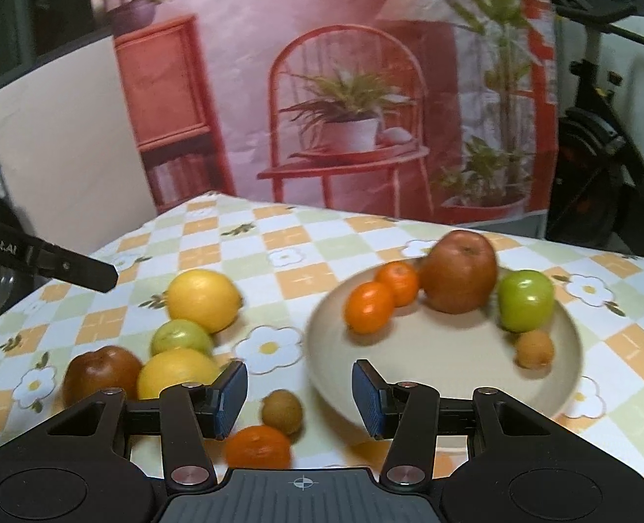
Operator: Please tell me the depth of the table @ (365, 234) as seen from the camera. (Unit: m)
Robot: roughly 0.441 m
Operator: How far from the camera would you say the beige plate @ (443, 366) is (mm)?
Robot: roughly 233 mm
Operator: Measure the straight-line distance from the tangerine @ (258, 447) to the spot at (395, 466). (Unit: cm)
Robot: roughly 13.1 cm
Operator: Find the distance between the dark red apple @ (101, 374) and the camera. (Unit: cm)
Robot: roughly 18.8 cm
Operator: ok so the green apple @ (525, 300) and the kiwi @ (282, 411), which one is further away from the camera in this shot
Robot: the green apple
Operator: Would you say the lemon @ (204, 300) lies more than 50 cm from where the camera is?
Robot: no
